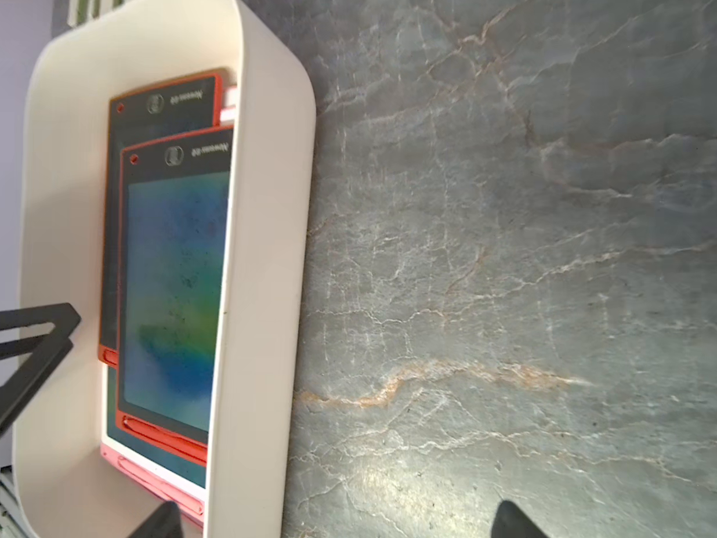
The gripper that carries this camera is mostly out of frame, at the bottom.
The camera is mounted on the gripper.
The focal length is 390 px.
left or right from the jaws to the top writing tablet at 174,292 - Left.
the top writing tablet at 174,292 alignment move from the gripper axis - 12.3 cm left, 3.7 cm down.
